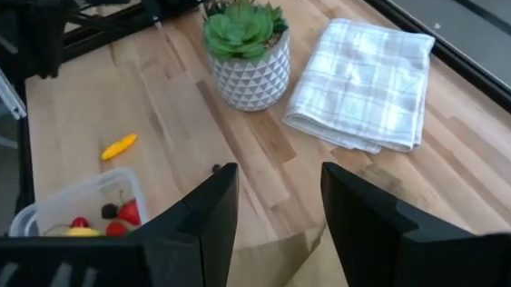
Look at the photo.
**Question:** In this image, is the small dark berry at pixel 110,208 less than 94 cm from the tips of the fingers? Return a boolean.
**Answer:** true

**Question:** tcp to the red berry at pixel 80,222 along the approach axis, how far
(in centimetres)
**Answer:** It's 24.9 cm.

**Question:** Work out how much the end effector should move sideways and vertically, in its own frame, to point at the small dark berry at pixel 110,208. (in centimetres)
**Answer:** Move the gripper 22.2 cm left and 20.7 cm down.

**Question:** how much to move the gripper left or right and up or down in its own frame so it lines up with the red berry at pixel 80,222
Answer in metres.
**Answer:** To center the red berry at pixel 80,222 on the tool axis, the gripper moves 0.265 m left and 0.226 m down.

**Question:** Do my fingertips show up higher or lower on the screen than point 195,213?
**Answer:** The fingertips are higher in the photo.

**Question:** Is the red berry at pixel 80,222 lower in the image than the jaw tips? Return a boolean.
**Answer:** True.

